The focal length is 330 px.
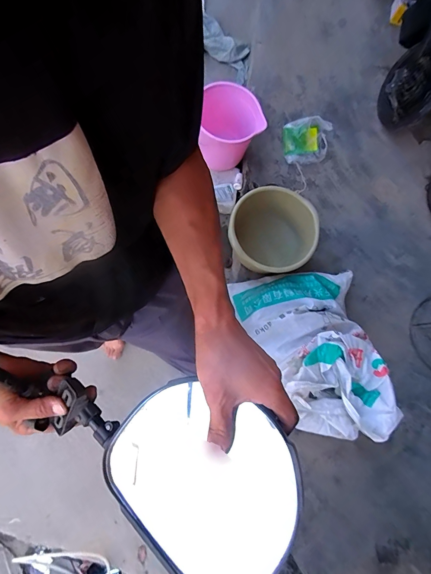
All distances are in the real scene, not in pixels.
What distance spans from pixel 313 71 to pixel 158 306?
1.559m

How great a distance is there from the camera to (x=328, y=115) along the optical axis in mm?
1543

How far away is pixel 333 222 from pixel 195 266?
1.232 metres

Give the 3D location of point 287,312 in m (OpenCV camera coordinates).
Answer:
(0.252, 0.090, 1.146)

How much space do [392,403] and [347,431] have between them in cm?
18.0

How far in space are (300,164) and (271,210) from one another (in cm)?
31.4

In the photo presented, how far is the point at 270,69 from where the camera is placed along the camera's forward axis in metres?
1.537

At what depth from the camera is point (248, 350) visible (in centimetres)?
34.0

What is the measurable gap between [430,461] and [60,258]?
1505mm

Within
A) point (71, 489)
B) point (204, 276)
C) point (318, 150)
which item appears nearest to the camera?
point (204, 276)

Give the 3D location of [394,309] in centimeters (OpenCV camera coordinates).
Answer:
(76.6, 9.7, 139.3)

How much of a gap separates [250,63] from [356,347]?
1466mm

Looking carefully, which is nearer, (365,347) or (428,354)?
(365,347)

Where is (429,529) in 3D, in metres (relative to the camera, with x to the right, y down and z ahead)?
(0.773, 0.876, 1.180)

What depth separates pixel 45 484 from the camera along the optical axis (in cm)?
132.2

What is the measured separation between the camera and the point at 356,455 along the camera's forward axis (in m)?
1.250

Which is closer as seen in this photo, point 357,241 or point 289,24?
point 357,241

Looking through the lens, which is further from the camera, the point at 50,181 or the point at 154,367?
the point at 154,367

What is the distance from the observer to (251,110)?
1296 mm

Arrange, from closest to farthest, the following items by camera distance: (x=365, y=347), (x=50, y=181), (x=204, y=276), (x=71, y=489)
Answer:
1. (x=50, y=181)
2. (x=204, y=276)
3. (x=365, y=347)
4. (x=71, y=489)

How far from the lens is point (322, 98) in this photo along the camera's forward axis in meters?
1.616

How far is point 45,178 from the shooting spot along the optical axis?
246 millimetres

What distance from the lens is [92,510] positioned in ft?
4.087
